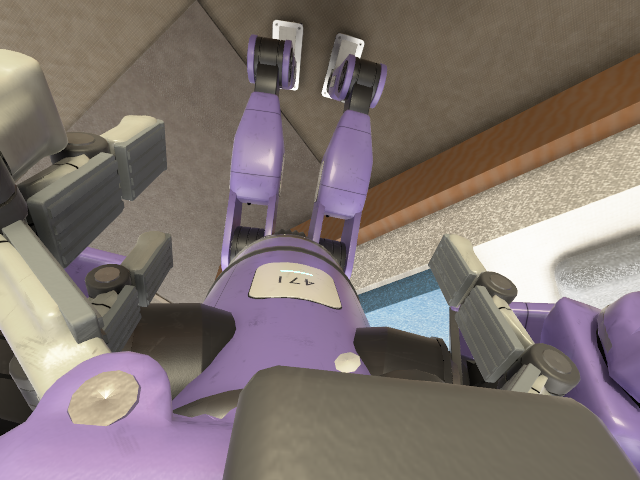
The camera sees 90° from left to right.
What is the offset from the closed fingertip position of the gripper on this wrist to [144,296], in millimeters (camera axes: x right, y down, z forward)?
(-70, 30, -17)

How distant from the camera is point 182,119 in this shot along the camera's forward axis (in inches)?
49.62

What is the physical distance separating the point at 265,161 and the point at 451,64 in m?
0.869

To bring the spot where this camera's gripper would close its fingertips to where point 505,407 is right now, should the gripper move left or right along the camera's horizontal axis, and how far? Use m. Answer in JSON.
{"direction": "right", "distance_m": 0.020}

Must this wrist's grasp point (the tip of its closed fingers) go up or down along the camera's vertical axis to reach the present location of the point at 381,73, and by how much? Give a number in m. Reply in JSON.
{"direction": "up", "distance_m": 0.351}

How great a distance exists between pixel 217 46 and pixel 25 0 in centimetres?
60.0

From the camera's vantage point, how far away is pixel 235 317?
26.1 centimetres

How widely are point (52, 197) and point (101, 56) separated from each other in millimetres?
1415

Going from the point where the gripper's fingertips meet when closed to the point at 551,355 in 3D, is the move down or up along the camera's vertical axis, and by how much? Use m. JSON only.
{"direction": "down", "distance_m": 0.043}

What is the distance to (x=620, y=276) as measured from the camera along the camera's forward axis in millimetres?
914

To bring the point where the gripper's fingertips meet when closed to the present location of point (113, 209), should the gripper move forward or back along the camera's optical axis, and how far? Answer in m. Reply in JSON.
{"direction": "back", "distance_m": 0.055}

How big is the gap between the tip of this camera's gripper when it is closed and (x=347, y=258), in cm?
52.4

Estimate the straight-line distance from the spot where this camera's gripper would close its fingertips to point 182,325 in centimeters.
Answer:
13.0

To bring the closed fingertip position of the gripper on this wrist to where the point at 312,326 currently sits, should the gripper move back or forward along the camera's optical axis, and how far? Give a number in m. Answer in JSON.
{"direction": "forward", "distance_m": 0.094}

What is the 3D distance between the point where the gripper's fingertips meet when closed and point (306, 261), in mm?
250

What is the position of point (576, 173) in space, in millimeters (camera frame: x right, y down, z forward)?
(768, -199, 965)

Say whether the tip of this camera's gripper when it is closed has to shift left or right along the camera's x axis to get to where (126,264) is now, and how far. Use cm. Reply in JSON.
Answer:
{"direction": "left", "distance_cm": 7.5}

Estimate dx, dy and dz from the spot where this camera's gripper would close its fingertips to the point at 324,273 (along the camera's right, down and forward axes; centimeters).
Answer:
(1.0, 4.6, 22.4)

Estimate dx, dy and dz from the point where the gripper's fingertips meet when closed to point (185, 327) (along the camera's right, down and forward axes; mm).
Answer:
(-87, 66, 67)

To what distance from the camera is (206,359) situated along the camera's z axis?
0.688ft
